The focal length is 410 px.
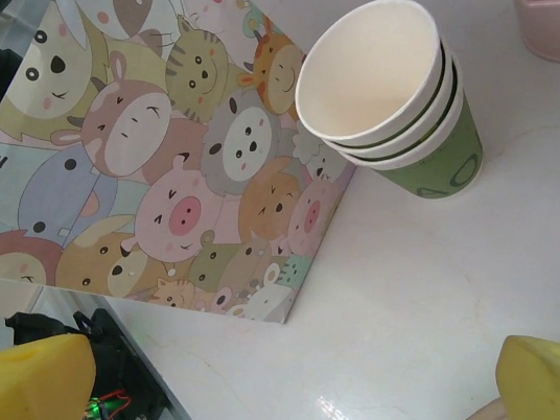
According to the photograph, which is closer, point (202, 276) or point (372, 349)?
point (202, 276)

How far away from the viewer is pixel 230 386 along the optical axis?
0.397m

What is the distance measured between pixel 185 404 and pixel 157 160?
0.996ft

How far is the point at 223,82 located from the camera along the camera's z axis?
0.820 ft

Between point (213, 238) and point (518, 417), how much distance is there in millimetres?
218

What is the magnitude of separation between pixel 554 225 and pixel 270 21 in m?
0.234

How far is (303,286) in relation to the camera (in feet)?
1.245

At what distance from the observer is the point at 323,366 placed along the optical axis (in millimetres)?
342

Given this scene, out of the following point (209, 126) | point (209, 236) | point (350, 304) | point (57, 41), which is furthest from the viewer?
point (350, 304)

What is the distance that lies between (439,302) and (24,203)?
27.0 centimetres

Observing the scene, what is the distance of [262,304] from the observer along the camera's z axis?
0.341 metres

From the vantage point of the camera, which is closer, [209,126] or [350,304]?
[209,126]

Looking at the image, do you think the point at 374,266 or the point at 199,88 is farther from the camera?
the point at 374,266

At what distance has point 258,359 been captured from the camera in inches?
15.19

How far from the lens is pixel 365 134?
0.693ft

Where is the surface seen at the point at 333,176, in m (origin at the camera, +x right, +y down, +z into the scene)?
(0.046, -0.029, 0.353)

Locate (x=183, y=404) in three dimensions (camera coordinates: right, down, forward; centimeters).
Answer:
(-10.1, 20.4, 43.0)

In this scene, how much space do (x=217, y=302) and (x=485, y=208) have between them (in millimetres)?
210

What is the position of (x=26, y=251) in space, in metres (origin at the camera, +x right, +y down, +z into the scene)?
(-0.127, 0.021, 0.207)

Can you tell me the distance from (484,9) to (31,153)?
0.363 m

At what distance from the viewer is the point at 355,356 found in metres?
0.327

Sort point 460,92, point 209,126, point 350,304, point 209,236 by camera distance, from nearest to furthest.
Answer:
point 460,92 → point 209,126 → point 209,236 → point 350,304

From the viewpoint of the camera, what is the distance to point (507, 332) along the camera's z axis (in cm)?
26.6
